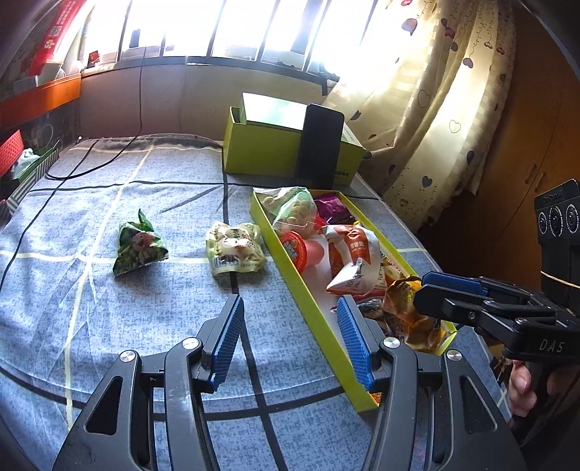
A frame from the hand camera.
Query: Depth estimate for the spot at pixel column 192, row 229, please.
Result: about 253 mm
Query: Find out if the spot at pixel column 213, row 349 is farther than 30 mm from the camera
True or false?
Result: true
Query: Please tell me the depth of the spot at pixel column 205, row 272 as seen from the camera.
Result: about 215 mm
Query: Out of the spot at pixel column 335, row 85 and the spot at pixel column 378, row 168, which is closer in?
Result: the spot at pixel column 335, row 85
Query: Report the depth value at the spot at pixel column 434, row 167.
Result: about 706 mm
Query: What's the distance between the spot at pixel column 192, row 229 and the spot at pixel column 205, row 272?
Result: about 68 mm
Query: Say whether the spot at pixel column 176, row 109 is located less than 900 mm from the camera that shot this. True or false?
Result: true
